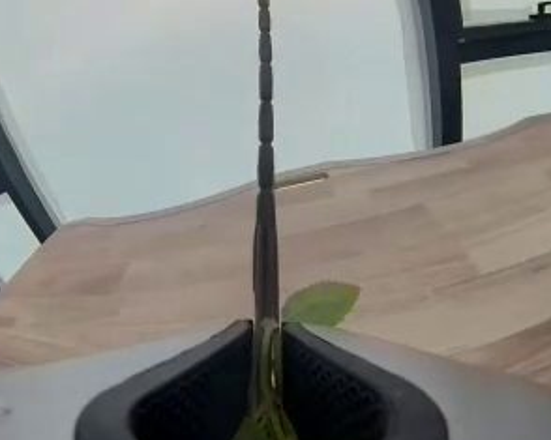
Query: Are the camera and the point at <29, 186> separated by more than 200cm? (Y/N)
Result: N
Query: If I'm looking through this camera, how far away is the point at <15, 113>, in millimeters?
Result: approximately 853mm
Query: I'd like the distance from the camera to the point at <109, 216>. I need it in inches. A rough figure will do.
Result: approximately 43in
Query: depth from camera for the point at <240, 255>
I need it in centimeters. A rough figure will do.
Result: approximately 43cm
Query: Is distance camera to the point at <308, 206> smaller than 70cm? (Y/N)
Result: Y
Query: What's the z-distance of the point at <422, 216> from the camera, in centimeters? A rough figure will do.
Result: approximately 38cm
